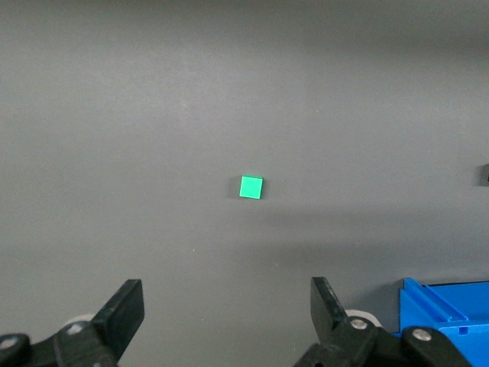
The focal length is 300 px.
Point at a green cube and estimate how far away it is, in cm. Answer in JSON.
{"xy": [252, 183], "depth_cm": 52.2}
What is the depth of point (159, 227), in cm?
55.4
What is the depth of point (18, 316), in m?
0.580
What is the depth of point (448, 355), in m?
0.088
